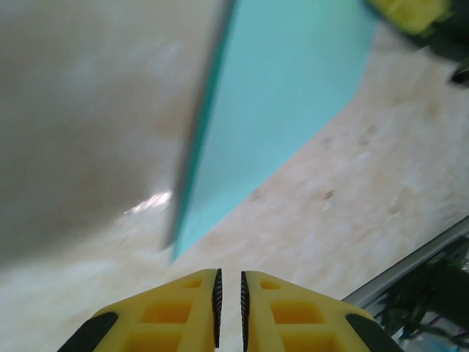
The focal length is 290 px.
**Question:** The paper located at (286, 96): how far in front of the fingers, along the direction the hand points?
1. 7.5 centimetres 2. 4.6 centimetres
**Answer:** 1. 7.5 centimetres

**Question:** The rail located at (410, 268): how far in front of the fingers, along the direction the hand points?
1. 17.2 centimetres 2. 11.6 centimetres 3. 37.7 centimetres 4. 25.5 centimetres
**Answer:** 1. 17.2 centimetres

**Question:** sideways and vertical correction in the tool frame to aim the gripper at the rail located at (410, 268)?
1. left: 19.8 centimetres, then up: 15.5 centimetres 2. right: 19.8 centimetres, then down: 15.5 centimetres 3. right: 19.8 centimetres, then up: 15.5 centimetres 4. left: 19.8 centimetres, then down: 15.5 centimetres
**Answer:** 2. right: 19.8 centimetres, then down: 15.5 centimetres

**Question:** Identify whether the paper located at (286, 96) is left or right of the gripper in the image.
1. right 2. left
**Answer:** 1. right

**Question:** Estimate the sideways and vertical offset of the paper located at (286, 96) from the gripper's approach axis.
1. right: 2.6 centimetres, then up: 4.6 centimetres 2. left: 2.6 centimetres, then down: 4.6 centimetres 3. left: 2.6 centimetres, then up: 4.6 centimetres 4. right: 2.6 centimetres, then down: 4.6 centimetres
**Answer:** 1. right: 2.6 centimetres, then up: 4.6 centimetres

